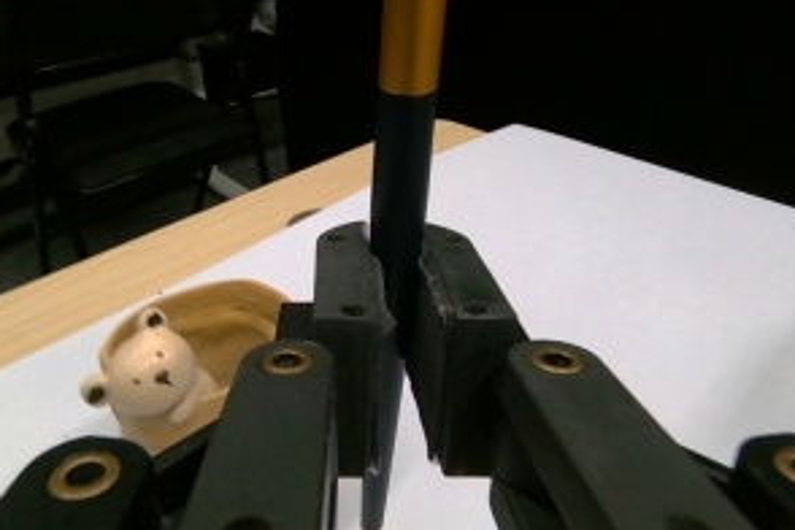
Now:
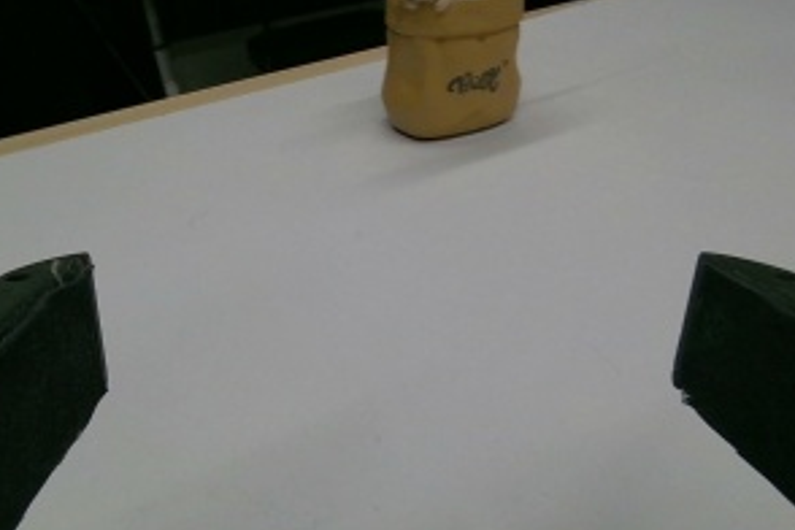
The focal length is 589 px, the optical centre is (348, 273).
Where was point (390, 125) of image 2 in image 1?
hidden
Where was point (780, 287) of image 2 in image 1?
on the gripper
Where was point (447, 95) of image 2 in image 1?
hidden
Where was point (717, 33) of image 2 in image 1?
[530, 238]
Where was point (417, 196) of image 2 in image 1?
out of view
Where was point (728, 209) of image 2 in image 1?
out of view
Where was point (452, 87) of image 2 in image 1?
hidden
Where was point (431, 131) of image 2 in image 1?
out of view
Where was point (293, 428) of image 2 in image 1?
out of view
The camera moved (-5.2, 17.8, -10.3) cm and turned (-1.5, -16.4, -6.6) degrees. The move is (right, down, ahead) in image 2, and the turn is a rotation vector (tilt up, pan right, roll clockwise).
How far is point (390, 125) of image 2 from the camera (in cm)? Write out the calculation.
In image 1: hidden, so can't triangulate
Depth ~ 37.6 cm
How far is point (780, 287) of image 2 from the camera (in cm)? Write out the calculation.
In image 1: it moves with the camera, so can't triangulate
Depth ~ 7.9 cm
